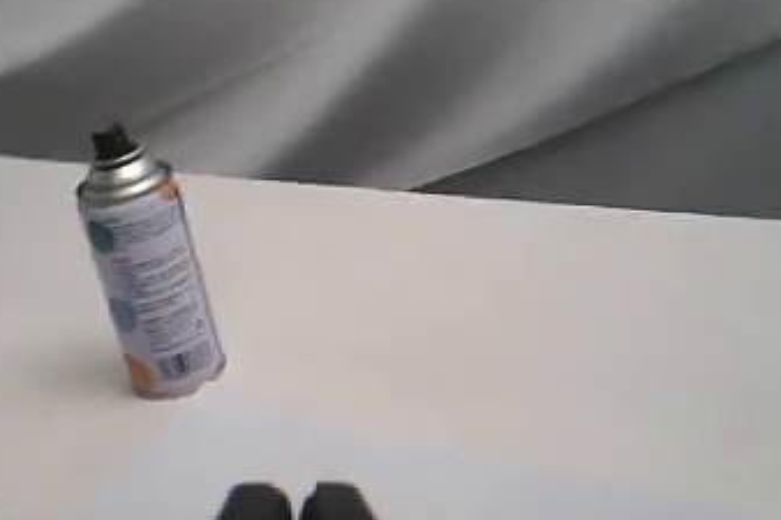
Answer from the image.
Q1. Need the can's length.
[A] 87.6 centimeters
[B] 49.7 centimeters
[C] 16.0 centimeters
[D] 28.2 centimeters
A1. [C]

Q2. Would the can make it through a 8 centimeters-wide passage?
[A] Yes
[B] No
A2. [A]

